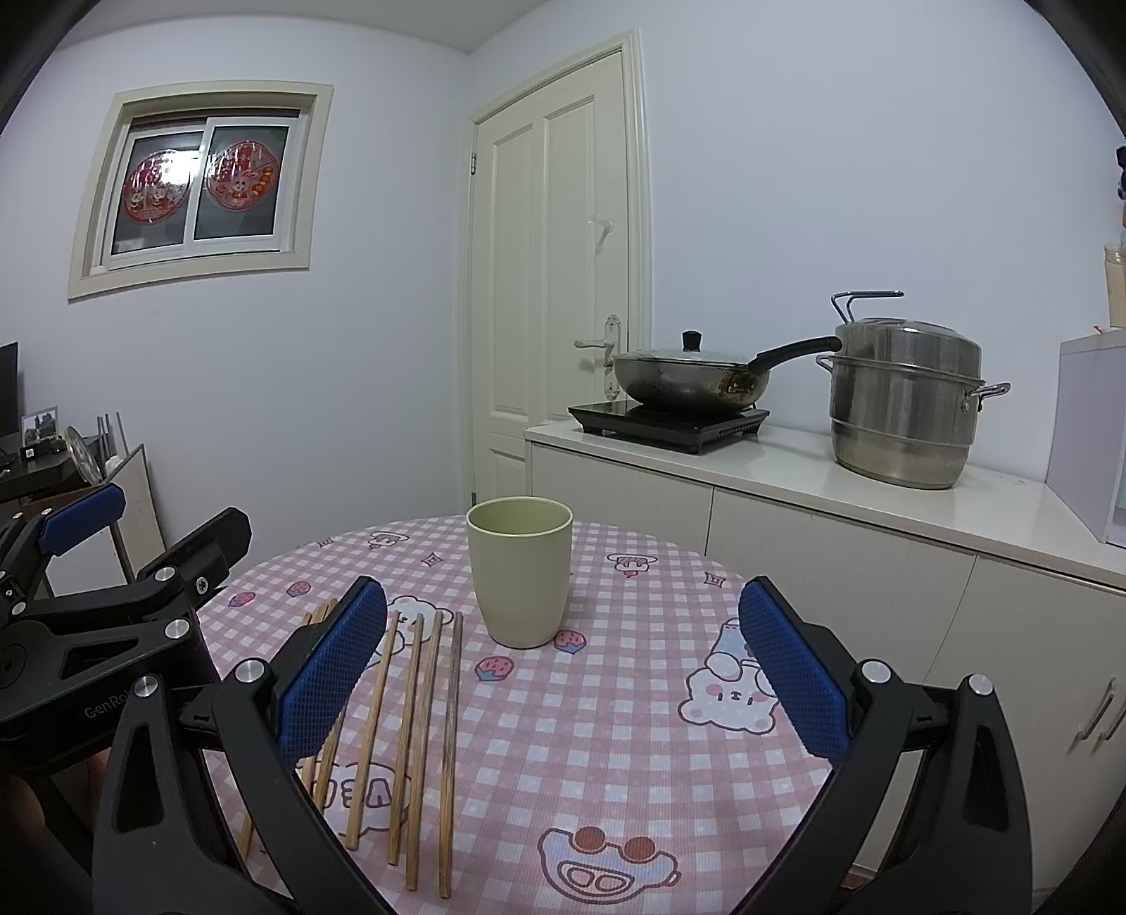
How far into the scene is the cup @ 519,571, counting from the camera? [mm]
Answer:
287 millimeters
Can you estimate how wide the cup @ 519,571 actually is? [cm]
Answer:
7.1 centimeters
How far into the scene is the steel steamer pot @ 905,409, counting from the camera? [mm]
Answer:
465 millimeters
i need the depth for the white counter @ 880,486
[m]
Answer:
0.495 meters
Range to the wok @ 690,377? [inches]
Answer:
27.8 inches
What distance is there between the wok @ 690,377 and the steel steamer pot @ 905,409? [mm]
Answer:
361 millimeters
